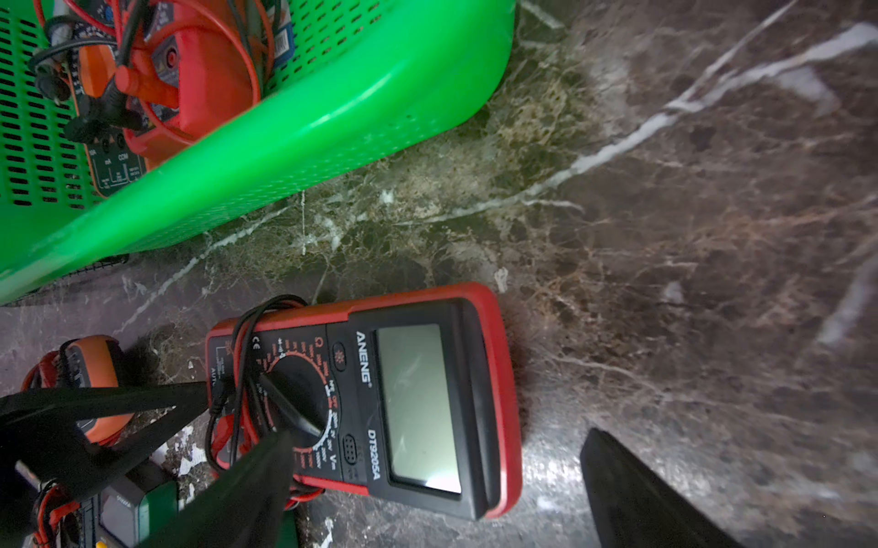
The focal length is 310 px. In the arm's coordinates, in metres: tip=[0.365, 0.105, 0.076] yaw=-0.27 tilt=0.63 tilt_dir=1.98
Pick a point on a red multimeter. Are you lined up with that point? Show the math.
Red multimeter: at (391, 370)
Going straight down, the gripper lands at: (459, 422)
Offset right in the image: about -0.030 m
Offset up in the image: about 0.015 m
Image right, in the arm's axes = (cos(yaw), sin(yaw)) = (cos(-0.27), sin(-0.27)) = (0.964, -0.267)
Image up, in the arm's axes = (-sin(yaw), cos(yaw)) = (0.267, 0.964)
Move = offset right * image right + offset up * image up = -0.030 * (0.964, -0.267) + 0.015 * (0.267, 0.964) = (-0.025, 0.022) m
Goal = tip + move = (0.365, 0.105) + (-0.025, 0.022) = (0.340, 0.127) m
Distance to move = sqrt((-0.025)^2 + 0.022^2) = 0.033 m
Lined up (within 0.02 m)? 0.033 >= 0.02, so no
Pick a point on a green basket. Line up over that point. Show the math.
Green basket: at (398, 67)
Going straight down, the gripper lands at: (459, 422)
Offset right in the image: about 0.007 m (measured in the arm's xy plane; from this camera angle, the point appears left of the landing spot)
Offset up in the image: about 0.088 m
Image right, in the arm's axes = (cos(yaw), sin(yaw)) = (cos(-0.27), sin(-0.27)) = (0.964, -0.267)
Image up, in the arm's axes = (-sin(yaw), cos(yaw)) = (0.267, 0.964)
Move = offset right * image right + offset up * image up = 0.007 * (0.964, -0.267) + 0.088 * (0.267, 0.964) = (0.030, 0.083) m
Goal = tip + move = (0.365, 0.105) + (0.030, 0.083) = (0.395, 0.188) m
Distance to move = sqrt(0.030^2 + 0.083^2) = 0.088 m
Lined up before the move (within 0.02 m)? 0.088 >= 0.02, so no
